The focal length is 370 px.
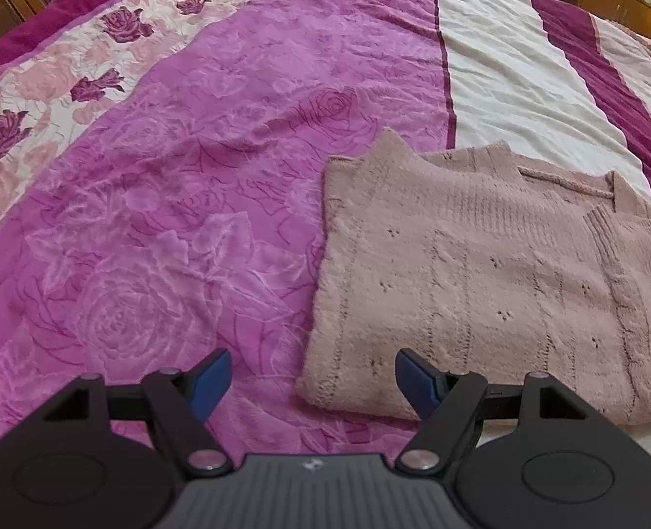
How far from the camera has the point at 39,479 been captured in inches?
1.62

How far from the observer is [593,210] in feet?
0.941

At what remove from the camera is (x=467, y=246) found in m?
0.246

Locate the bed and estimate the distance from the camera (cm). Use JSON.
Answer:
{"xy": [220, 220], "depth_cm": 26.2}

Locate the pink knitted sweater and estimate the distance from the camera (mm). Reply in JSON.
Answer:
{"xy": [478, 278], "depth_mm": 228}

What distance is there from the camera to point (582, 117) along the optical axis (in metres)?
0.399

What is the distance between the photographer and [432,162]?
1.033 ft

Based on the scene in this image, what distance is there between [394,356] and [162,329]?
0.460ft

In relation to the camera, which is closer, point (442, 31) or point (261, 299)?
point (261, 299)

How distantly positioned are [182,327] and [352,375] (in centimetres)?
10.6

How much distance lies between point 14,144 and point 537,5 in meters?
1.200

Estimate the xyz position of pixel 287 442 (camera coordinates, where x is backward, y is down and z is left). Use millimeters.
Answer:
(-176, 94, 20)

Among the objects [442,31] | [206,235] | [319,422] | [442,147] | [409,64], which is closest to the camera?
[319,422]

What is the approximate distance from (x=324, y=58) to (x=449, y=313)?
0.407 meters

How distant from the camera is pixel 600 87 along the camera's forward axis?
48.7 centimetres

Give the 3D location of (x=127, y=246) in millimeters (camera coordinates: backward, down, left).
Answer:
(-250, -14, 152)

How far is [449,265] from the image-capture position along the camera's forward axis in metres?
0.232

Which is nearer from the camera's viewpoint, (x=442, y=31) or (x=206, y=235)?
(x=206, y=235)

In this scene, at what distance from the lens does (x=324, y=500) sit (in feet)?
0.163
